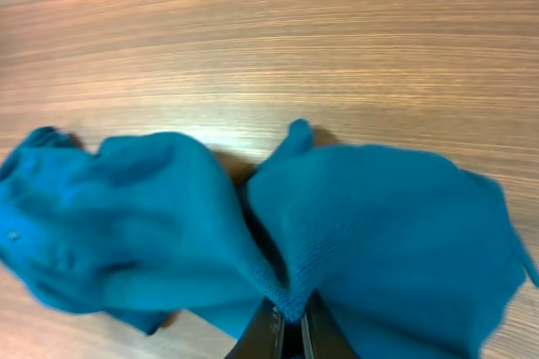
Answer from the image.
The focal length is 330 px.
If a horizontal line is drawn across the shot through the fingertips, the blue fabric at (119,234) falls above it.
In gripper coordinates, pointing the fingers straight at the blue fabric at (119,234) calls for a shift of 7 inches left and 5 inches down.
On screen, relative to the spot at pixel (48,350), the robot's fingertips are higher.
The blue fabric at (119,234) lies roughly 12 inches from the fingertips.
